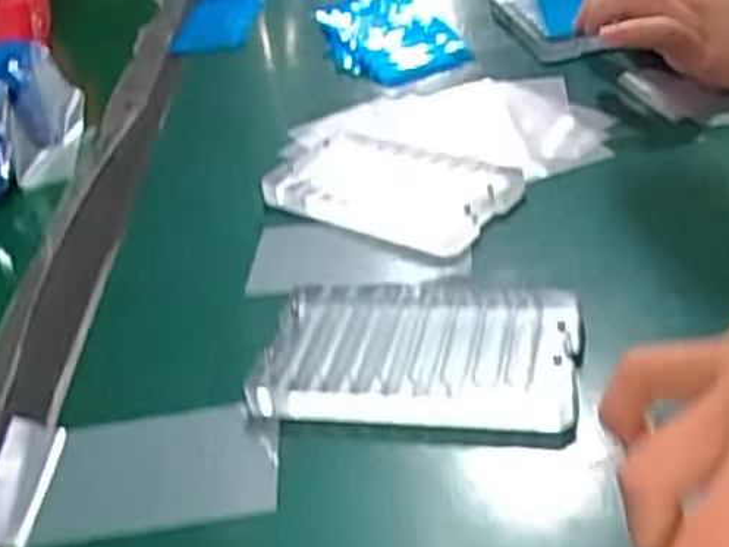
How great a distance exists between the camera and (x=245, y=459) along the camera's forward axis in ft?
1.189

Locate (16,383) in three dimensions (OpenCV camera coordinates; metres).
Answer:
(-0.144, 0.045, 0.415)

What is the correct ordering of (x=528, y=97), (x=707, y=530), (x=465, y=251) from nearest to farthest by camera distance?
(x=707, y=530)
(x=465, y=251)
(x=528, y=97)

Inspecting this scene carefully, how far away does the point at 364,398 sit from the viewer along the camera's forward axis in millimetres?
363

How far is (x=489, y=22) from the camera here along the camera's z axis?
662 mm

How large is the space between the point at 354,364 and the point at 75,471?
4.29 inches

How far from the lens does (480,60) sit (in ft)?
2.012

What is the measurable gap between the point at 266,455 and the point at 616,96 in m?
0.308

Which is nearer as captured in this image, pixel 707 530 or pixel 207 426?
pixel 707 530

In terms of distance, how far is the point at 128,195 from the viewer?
0.551 m

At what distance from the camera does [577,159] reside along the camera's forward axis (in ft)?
1.648

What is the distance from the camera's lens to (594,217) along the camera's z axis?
46.7 centimetres

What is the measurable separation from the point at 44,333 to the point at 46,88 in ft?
0.773

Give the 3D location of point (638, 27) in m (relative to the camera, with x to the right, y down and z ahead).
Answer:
(0.145, -0.130, 0.502)

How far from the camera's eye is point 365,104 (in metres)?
0.589

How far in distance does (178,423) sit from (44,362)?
79 millimetres

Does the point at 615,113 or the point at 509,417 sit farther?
the point at 615,113

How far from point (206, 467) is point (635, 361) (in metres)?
0.164

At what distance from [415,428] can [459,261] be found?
10.5 cm

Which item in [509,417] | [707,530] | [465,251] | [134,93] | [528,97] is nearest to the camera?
[707,530]

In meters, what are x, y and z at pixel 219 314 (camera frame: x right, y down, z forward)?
(-0.080, 0.022, 0.547)

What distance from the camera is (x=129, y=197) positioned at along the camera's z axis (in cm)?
55.3
